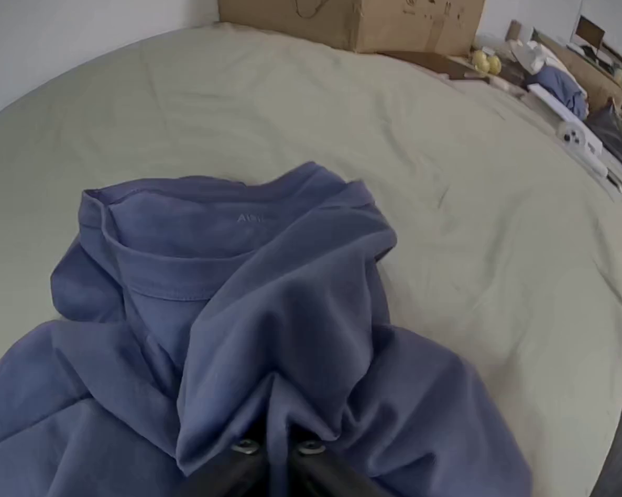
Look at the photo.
Between the point at (x=252, y=177) and the point at (x=129, y=365), which is nearer the lens? The point at (x=129, y=365)
Who's closer to the camera, the point at (x=319, y=103) or the point at (x=436, y=405)? The point at (x=436, y=405)
Checking: how far is the point at (x=440, y=254) from my camera right now, in meters? 0.201 m
Say the depth of the point at (x=464, y=137). Give it in meters. 0.325 m
Please report the distance between the lens and the point at (x=377, y=54). Give it in meters. 0.532 m
If you stretched a string from the point at (x=129, y=365) straight to the point at (x=464, y=137), how long would it be, in meters? 0.396 m
